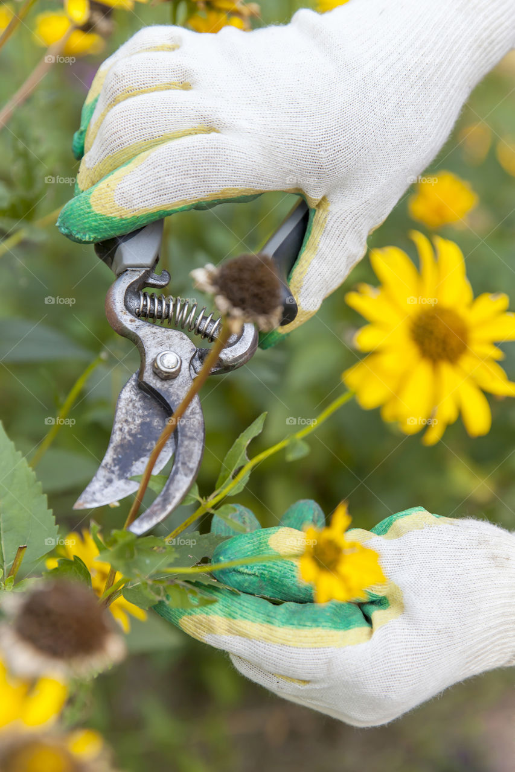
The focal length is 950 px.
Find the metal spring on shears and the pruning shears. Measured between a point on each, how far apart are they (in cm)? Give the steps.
Metal spring on shears: at (178, 314), depth ≈ 45.4 cm
Pruning shears: at (168, 364), depth ≈ 43.6 cm
Difference in the image plane ≈ 2.5 cm
Depth difference = 45.4 - 43.6 = 1.8 cm
Total distance = sqrt(difference in the image plane^2 + depth difference^2) = sqrt(2.5^2 + 1.8^2) = 3.1 cm
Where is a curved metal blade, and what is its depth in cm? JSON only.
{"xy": [179, 468], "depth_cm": 40.9}
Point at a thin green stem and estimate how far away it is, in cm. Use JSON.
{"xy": [259, 459], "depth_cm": 40.6}
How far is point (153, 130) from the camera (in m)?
0.469
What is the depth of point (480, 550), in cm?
47.3
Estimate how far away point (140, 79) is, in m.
0.476
